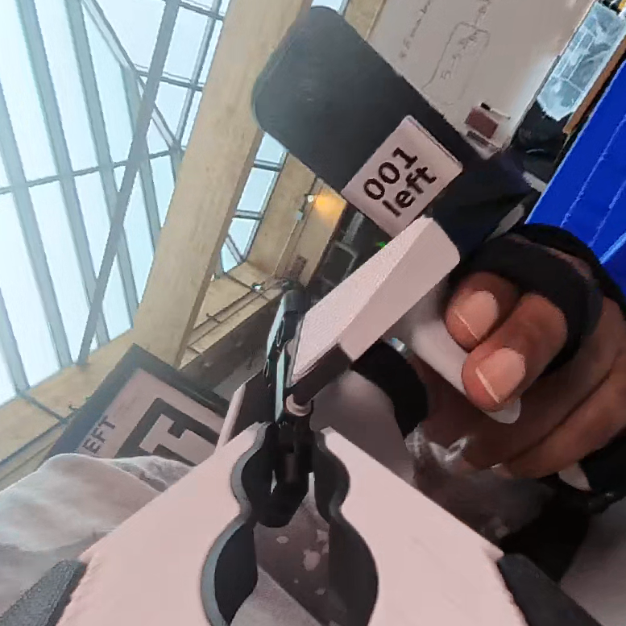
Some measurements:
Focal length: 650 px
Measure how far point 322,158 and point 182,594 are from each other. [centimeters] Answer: 22.1 centimetres
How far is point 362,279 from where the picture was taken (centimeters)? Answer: 16.9 centimetres
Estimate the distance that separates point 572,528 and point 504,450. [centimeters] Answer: 12.5 centimetres
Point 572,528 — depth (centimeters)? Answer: 32.0 centimetres
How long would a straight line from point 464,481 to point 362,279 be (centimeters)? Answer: 19.7 centimetres
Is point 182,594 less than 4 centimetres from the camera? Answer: No
